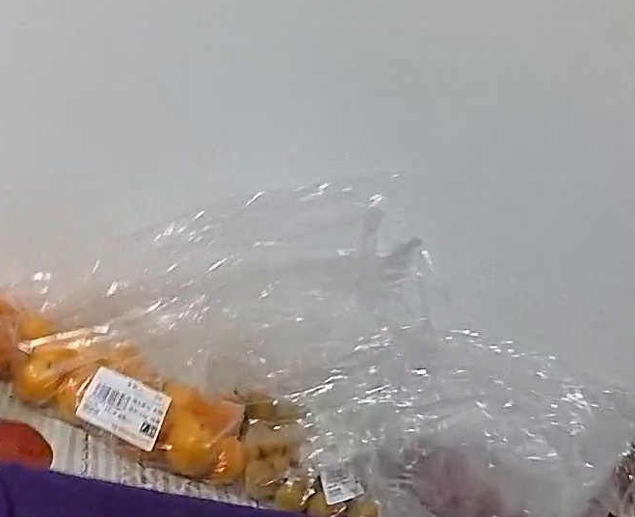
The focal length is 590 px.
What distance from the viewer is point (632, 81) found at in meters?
0.523

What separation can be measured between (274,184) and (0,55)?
22.1 centimetres

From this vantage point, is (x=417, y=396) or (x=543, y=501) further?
(x=543, y=501)

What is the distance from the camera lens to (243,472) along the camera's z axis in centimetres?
37.4

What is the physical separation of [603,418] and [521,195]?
8.94 inches

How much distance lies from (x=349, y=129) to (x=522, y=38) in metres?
0.186

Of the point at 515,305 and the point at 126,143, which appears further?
the point at 515,305

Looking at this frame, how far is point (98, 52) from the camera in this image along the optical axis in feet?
1.247

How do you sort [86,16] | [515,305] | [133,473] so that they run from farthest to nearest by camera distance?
[515,305]
[86,16]
[133,473]

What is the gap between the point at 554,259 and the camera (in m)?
0.554

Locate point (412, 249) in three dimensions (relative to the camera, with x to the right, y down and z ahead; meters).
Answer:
(0.081, -0.010, 0.505)

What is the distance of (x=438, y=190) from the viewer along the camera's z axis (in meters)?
0.494

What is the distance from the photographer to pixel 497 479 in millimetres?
407

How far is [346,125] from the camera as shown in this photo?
45.3 cm

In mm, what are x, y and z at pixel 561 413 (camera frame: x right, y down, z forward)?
(155, 86, 341)

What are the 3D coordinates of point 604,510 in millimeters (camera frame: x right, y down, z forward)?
(337, 253, 570)

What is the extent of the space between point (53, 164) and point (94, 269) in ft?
0.288

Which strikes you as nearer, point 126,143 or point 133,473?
point 133,473

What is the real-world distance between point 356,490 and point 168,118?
0.296 metres

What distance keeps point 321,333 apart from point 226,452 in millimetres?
112

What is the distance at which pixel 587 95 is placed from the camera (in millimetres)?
512

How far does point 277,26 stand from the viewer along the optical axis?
1.364ft

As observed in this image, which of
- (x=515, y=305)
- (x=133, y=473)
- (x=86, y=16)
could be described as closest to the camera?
(x=133, y=473)
